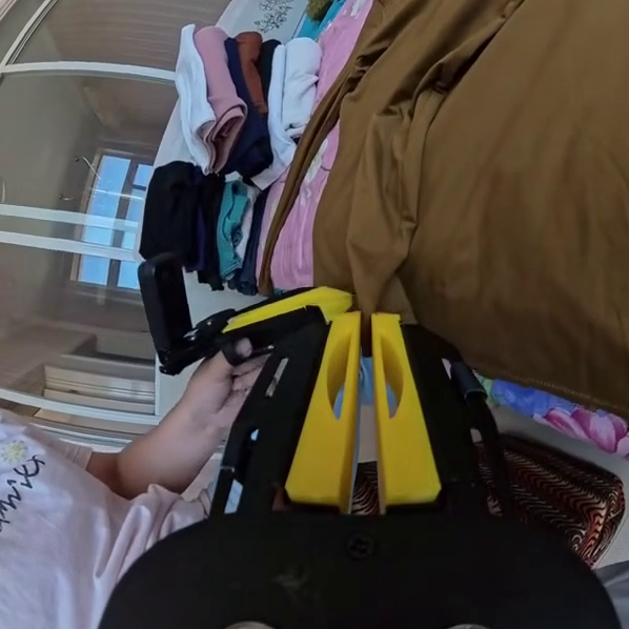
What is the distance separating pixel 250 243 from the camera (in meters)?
0.787

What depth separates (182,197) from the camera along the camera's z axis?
2.232 feet

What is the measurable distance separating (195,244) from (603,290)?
80.1 centimetres

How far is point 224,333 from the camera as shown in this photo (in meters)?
0.231

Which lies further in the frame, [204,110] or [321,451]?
[204,110]

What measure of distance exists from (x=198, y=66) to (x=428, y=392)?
71.8 cm

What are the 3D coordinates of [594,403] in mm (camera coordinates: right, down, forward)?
(137, 45, 100)

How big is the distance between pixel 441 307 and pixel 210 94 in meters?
0.591

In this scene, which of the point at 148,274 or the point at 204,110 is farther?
the point at 204,110

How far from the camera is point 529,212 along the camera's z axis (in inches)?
4.14

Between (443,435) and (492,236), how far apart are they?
108 millimetres

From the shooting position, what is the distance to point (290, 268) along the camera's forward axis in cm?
47.6

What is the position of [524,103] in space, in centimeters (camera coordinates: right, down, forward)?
(9.7, -10.3, 9.8)

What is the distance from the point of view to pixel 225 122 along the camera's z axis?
0.493 metres

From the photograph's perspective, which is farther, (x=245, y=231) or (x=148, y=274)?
(x=245, y=231)

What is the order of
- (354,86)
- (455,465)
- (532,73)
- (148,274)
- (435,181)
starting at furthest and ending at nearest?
(354,86) → (148,274) → (435,181) → (532,73) → (455,465)

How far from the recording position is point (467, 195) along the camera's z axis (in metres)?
0.137

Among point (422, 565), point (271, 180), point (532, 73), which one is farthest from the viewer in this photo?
point (271, 180)

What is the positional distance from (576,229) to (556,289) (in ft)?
0.091

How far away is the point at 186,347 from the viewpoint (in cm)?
24.1

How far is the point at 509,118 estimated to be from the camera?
0.351ft

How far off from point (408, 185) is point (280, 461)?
176 mm

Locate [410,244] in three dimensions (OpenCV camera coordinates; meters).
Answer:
(0.061, -0.045, 0.181)
